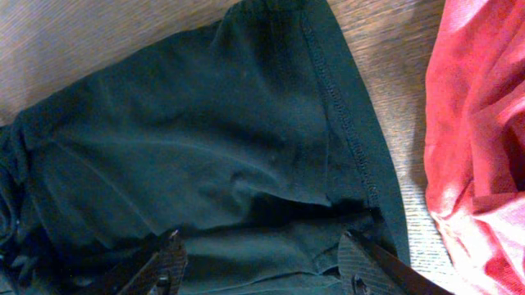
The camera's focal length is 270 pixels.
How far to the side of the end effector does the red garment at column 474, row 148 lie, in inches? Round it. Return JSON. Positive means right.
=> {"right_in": 3}
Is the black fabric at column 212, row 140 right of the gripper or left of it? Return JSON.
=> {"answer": "left"}
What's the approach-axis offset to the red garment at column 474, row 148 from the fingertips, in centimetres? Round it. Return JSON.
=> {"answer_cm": 2}
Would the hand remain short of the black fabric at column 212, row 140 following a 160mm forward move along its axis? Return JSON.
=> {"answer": false}
